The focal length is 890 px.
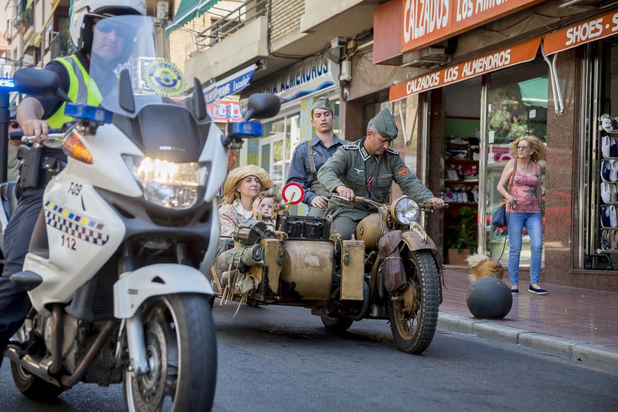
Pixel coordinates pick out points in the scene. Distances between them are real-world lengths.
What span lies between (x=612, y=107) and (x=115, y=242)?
33.8ft

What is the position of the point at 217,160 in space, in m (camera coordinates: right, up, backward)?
(-0.36, 0.18, -3.53)

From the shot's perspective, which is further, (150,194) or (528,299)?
(528,299)

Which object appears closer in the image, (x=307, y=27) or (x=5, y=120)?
(x=5, y=120)

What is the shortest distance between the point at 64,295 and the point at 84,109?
0.80 m

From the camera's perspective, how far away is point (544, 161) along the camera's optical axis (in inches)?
539

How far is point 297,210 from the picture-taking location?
22.1 metres

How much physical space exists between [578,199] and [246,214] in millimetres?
5773

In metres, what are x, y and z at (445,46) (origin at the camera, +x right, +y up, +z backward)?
(2.27, 2.66, -14.90)

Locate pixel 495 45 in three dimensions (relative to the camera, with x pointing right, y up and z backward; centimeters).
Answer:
(289, 249, -1388)

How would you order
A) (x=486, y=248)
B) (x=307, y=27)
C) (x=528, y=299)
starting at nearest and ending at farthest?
1. (x=528, y=299)
2. (x=486, y=248)
3. (x=307, y=27)

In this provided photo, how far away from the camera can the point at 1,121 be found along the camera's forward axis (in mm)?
7875

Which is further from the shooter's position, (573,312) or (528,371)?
(573,312)

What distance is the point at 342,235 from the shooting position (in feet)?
23.8

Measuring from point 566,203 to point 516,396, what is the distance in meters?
7.78

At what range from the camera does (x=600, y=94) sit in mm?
12227

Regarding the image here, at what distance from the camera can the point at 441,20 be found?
46.1ft

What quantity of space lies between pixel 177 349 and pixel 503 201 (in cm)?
1092

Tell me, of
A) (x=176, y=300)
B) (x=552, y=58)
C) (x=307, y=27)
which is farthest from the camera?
(x=307, y=27)

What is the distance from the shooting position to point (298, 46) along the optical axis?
66.0ft

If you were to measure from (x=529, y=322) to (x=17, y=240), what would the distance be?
18.5ft

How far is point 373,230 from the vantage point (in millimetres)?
7031

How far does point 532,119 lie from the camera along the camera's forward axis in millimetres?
14461
